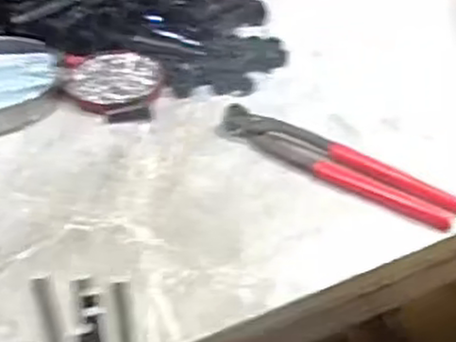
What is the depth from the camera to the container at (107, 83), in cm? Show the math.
Edge pixels: (63, 90), (163, 72)
True size across the line of sight ≈ 8.8 cm
Apparent size = √((163 − 63)² + (90 − 72)²) = 102 px
Focal length ≈ 720 px
Depth = focal length × true size ÷ apparent size = 720 × 8.8 ÷ 102 = 62.1 cm
